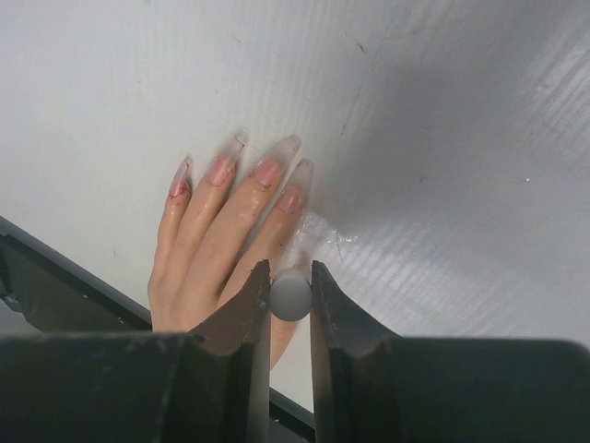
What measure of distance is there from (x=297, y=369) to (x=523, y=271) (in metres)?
0.147

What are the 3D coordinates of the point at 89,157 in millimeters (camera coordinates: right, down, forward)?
(-117, -39, 203)

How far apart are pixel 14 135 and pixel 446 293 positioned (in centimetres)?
26.6

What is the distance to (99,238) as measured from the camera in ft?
0.809

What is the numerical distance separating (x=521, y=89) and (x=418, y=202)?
0.156ft

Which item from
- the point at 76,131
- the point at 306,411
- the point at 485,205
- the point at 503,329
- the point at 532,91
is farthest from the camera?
the point at 306,411

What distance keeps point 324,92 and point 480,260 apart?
0.086 meters

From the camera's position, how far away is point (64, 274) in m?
0.304

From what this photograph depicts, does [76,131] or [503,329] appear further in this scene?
[76,131]

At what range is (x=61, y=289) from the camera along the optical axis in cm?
31.4

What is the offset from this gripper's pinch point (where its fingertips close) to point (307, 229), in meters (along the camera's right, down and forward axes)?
(0.006, -0.016, 0.013)

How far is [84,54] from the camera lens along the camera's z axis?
16.5cm

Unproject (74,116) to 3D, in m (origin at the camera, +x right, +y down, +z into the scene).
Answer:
(-0.119, -0.059, 0.191)

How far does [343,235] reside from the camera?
157 millimetres

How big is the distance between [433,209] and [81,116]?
18.1 centimetres

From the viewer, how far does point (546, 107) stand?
0.102 metres

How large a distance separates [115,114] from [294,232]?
0.107m

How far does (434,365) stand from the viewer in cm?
3.2

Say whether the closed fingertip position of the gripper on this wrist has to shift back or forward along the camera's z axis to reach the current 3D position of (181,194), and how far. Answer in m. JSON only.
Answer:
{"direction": "forward", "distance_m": 0.028}

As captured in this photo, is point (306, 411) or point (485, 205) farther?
point (306, 411)

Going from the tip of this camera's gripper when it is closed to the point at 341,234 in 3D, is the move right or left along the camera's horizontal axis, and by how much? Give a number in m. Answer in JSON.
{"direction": "right", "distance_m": 0.021}

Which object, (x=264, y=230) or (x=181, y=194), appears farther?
(x=181, y=194)

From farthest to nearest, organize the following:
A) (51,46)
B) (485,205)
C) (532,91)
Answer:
(51,46) → (485,205) → (532,91)

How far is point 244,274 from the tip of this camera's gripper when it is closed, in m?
0.027

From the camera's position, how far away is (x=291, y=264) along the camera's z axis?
0.585 ft

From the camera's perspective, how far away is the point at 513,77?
0.102 m

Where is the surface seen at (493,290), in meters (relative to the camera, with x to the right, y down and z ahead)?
(0.077, 0.025, 0.140)
